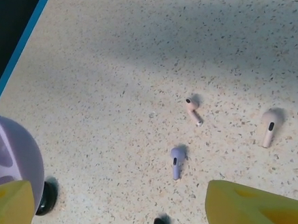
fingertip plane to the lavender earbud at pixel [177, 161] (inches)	5.9
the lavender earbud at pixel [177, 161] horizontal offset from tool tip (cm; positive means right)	6.2
